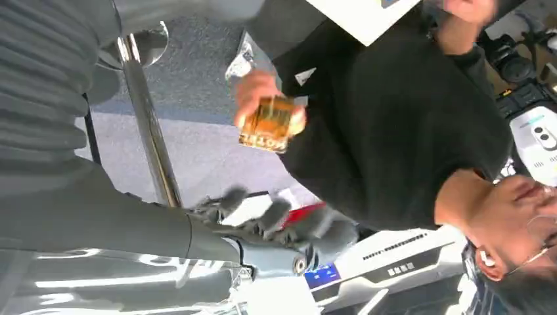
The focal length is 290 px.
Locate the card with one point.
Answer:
(270,124)

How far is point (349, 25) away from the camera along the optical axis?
16.75 inches
